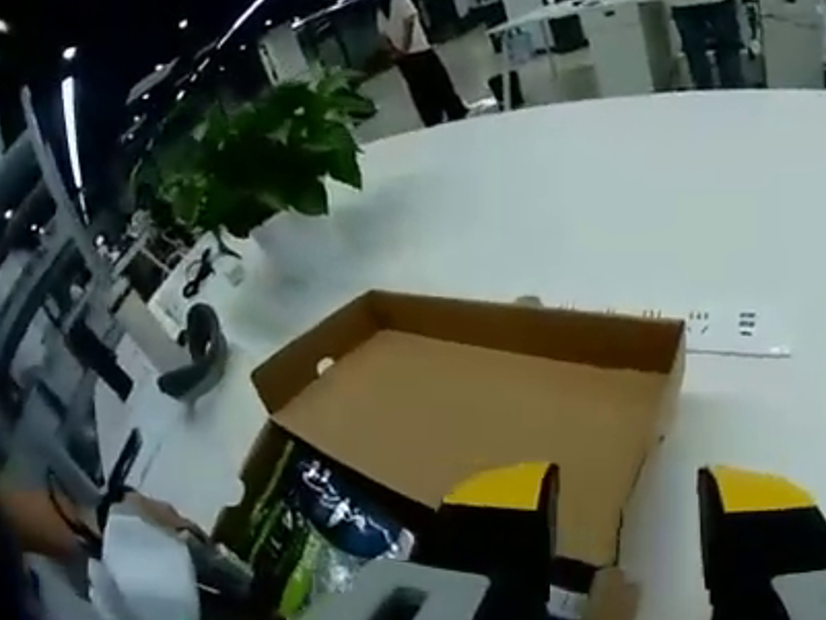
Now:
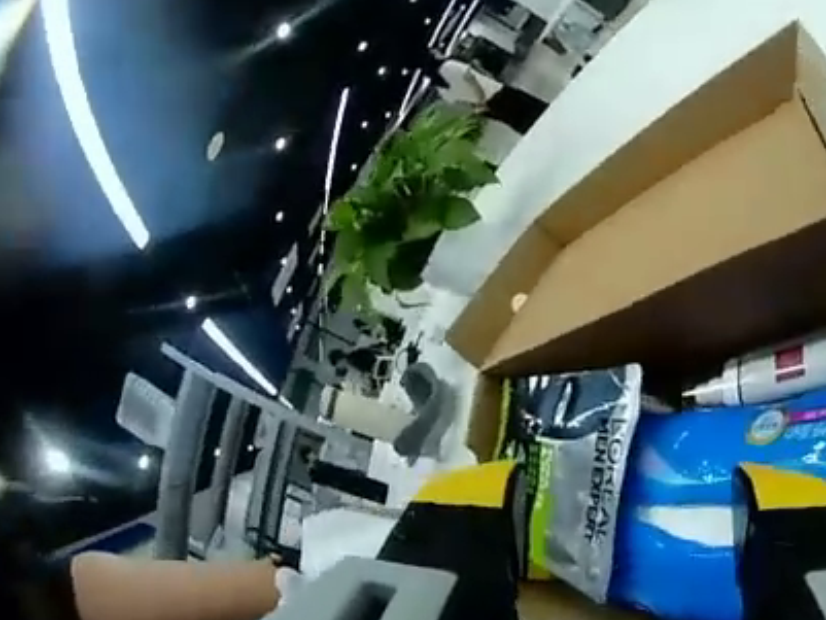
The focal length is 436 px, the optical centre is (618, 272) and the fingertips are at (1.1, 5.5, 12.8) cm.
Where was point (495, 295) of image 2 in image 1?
[301, 356]
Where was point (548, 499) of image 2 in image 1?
[307, 579]
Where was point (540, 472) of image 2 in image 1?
[304, 551]
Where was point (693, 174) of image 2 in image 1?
[518, 366]
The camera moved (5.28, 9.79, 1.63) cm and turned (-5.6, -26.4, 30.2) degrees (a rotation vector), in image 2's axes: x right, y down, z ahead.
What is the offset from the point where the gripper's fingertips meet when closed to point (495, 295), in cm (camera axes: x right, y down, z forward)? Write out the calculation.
Match in image 1: (301, 356)
Lens distortion: too large to triangulate
Depth by eye ≈ 36.1 cm
Right of the camera ≈ -10.5 cm
Down from the camera ≈ 1.9 cm
From the fingertips = (right, down, depth) − fingertips = (-10.5, 1.9, 36.1) − (1.1, 5.5, 12.8) = (-11.6, -3.6, 23.3) cm
Between the fingers? no
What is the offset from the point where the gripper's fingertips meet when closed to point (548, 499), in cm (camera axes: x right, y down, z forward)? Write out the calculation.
Match in image 1: (307, 579)
Lens distortion: too large to triangulate
Depth by eye ≈ 21.6 cm
Right of the camera ≈ -3.9 cm
Down from the camera ≈ 12.6 cm
From the fingertips = (right, down, depth) − fingertips = (-3.9, 12.6, 21.6) − (1.1, 5.5, 12.8) = (-5.0, 7.1, 8.8) cm
Between the fingers? no
